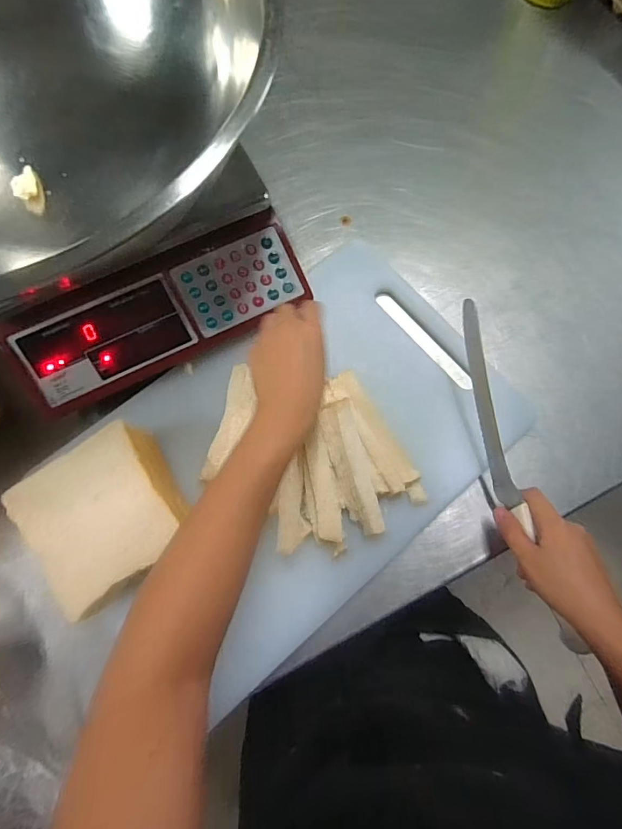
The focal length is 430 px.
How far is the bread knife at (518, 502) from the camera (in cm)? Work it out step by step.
Edges: (464, 299), (581, 655)
Physical size across the line of sight ~ 34.8 cm
Size in the image = sqrt((581 - 464)**2 + (655 - 299)**2) = 375 px
Distance from the camera = focal length * physical size / size in the image = 430 * 34.8 / 375 = 39.9 cm
